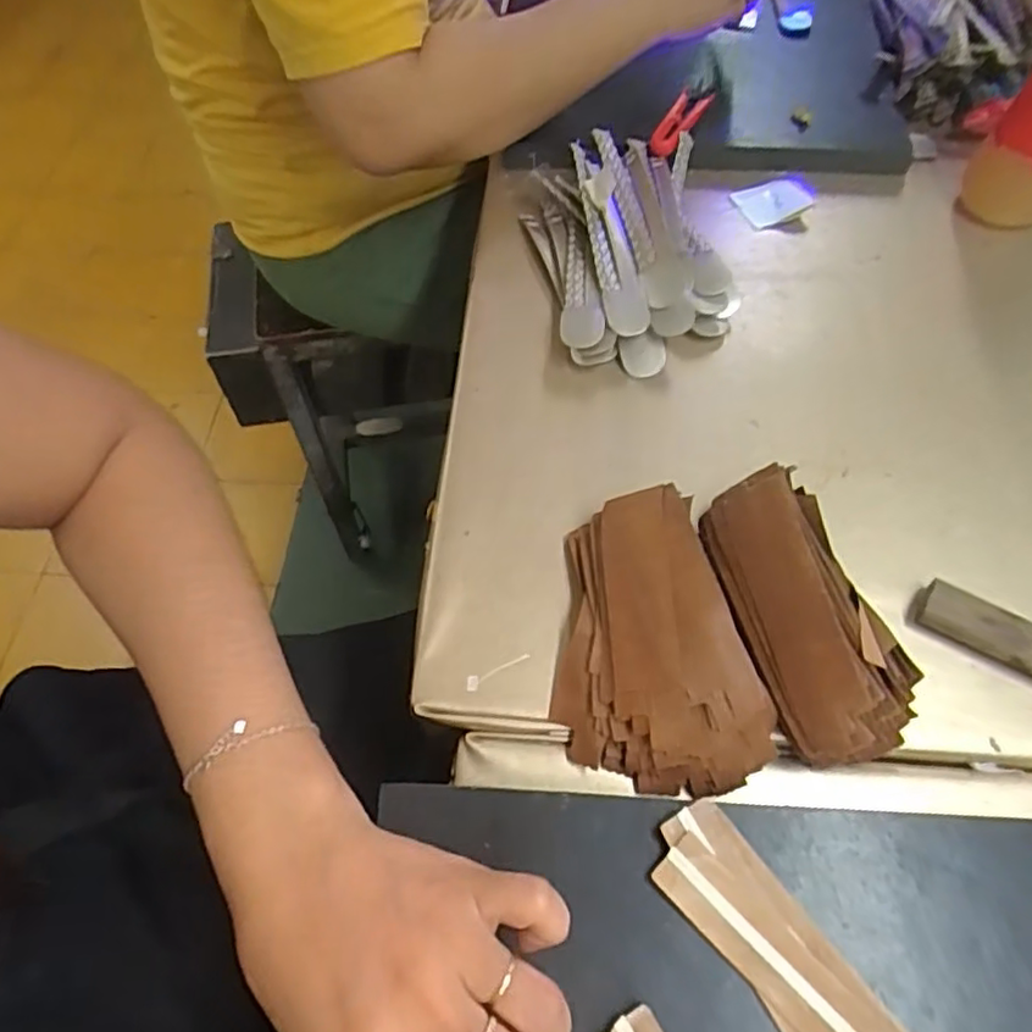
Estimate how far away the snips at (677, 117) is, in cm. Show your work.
Endpoints: (711, 85), (658, 157)
True size: about 6.8 cm
Size in the image = sqrt((711 - 658)^2 + (157 - 85)^2) = 89 px
Focal length: about 730 px
Depth = focal length * true size / size in the image = 730 * 6.8 / 89 = 55.8 cm
